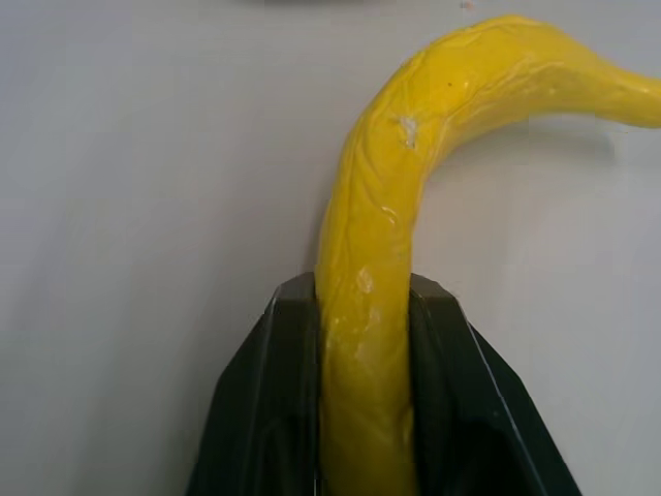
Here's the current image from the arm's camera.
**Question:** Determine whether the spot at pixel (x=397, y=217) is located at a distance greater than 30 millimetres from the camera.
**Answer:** Yes

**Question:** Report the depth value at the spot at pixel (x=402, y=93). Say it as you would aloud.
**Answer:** Eighty-five millimetres

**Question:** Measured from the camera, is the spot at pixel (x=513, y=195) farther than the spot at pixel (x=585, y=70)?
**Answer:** Yes

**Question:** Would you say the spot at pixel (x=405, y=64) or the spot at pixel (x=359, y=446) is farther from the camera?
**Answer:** The spot at pixel (x=405, y=64)

